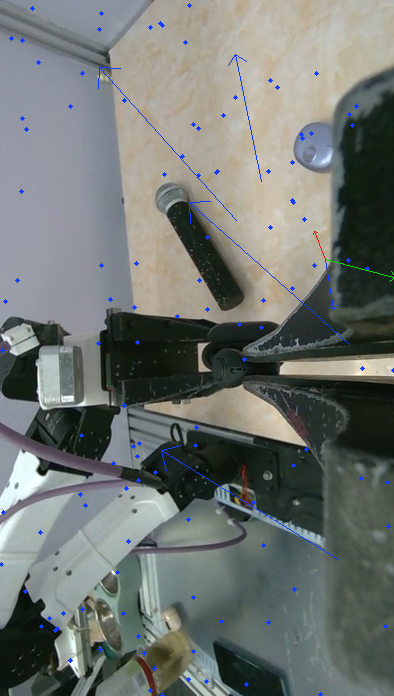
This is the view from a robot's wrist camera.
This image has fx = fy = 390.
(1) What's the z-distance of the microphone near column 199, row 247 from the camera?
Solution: 57.8 cm
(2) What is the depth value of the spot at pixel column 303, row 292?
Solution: 49.6 cm
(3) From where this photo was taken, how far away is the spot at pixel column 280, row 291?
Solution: 52.2 cm
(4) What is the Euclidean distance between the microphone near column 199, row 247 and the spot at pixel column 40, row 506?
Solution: 40.0 cm
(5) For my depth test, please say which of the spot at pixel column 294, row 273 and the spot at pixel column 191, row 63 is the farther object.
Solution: the spot at pixel column 191, row 63
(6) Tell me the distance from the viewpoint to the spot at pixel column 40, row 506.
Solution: 38.3 cm
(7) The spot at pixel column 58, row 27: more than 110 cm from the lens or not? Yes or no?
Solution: no
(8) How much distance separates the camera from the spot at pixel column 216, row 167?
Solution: 58.0 cm
